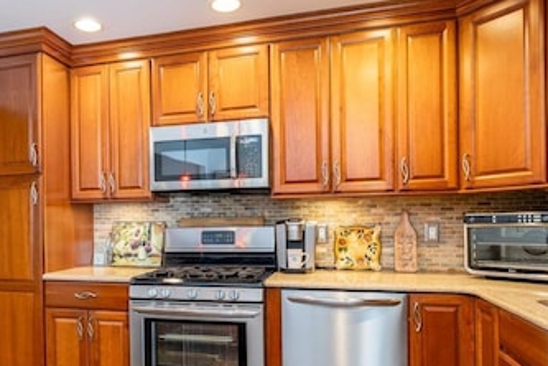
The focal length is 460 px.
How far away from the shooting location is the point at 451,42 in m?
2.72

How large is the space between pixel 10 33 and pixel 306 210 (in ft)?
6.97

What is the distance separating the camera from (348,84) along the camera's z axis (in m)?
2.77

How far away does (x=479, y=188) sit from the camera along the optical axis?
2559 mm

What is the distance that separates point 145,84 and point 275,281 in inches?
58.6

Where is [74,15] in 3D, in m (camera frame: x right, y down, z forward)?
(-1.13, -0.94, 2.54)

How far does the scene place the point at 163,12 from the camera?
2.61 meters

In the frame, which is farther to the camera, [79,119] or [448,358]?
[79,119]

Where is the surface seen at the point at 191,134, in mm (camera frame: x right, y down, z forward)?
(-517, -291, 2814)

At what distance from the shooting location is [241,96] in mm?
2837

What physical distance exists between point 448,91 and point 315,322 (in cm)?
140

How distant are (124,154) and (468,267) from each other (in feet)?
6.85

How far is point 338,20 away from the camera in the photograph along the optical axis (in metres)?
2.77

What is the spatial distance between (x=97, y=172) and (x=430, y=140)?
1987 millimetres

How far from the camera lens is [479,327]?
2.21 m

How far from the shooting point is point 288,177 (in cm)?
276

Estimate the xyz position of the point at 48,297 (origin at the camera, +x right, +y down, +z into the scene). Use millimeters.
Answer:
(-1358, 687, 2536)

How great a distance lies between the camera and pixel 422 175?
8.85 ft

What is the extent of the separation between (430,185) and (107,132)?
77.0 inches

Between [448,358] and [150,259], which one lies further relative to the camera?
[150,259]

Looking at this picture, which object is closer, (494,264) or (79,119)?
(494,264)
